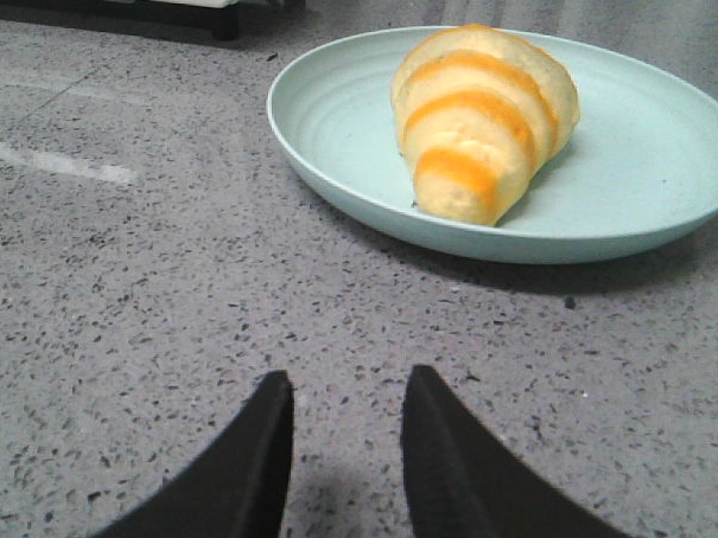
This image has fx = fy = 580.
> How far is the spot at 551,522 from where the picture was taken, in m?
About 0.066 meters.
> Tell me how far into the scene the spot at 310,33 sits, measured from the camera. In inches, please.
About 15.4 inches.
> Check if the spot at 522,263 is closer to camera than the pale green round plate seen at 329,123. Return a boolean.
True
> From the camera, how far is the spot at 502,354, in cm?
About 17.7 centimeters.
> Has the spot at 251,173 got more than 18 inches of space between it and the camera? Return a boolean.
False
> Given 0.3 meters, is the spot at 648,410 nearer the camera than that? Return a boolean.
True
